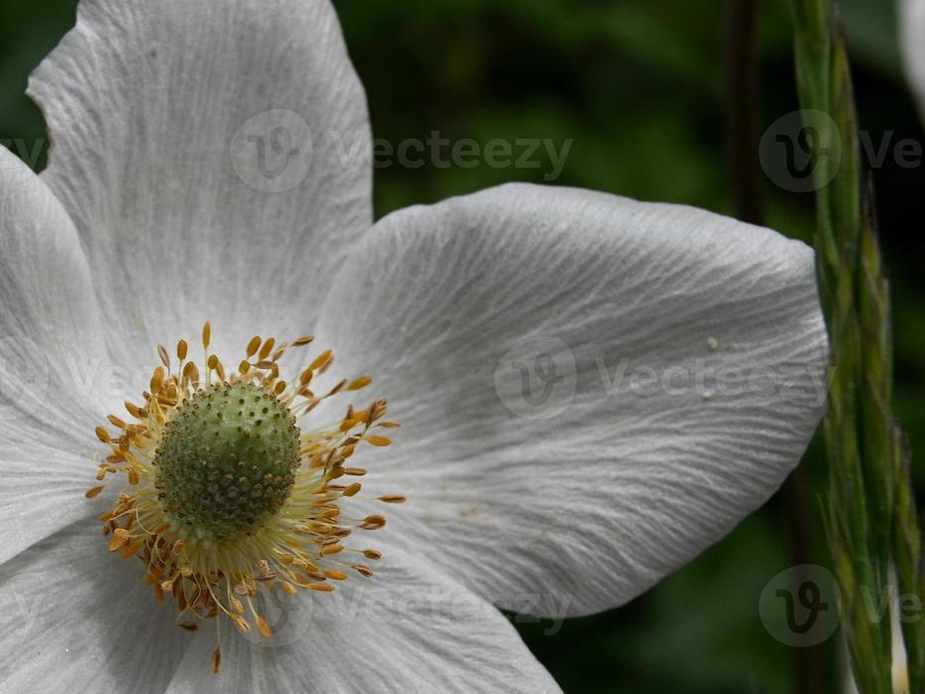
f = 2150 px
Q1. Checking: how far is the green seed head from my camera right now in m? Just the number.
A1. 0.117

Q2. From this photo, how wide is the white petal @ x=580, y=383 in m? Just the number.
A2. 0.023

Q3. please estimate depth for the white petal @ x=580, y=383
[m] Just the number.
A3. 0.120

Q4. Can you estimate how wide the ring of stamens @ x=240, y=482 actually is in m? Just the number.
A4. 0.017

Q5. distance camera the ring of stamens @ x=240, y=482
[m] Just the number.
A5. 0.118

